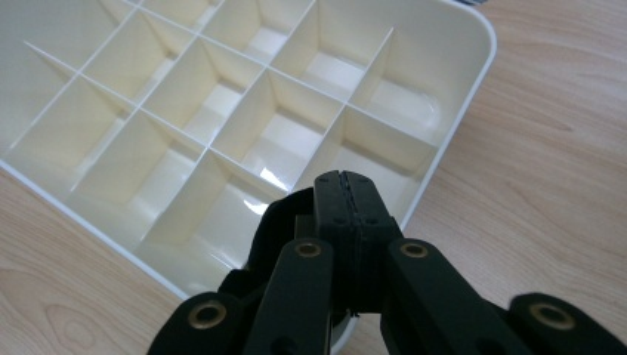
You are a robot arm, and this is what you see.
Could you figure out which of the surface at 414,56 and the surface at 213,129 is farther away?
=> surface at 213,129
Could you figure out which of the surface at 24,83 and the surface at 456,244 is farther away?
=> surface at 24,83
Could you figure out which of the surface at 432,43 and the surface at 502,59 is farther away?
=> surface at 502,59
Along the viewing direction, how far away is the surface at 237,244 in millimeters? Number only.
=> 217
